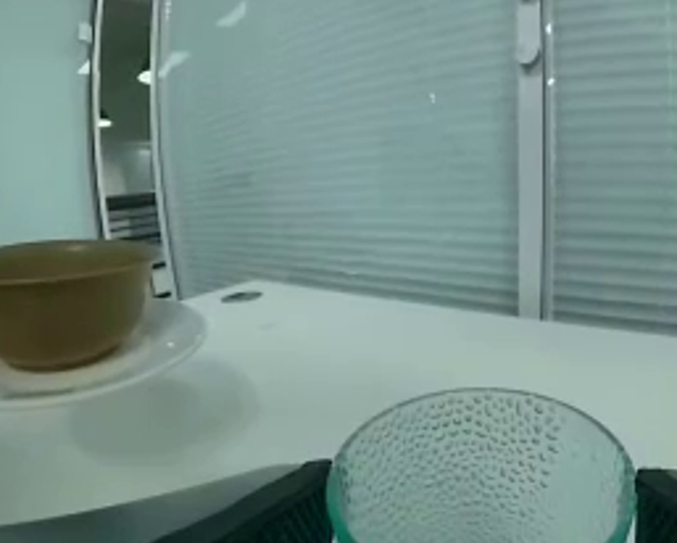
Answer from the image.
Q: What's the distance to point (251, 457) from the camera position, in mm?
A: 280 mm
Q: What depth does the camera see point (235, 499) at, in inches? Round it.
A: 3 in
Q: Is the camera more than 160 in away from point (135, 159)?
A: no
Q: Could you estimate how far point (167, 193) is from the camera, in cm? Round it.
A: 127 cm
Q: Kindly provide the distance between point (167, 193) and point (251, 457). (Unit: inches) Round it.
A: 45 in
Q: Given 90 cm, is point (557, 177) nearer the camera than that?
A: yes
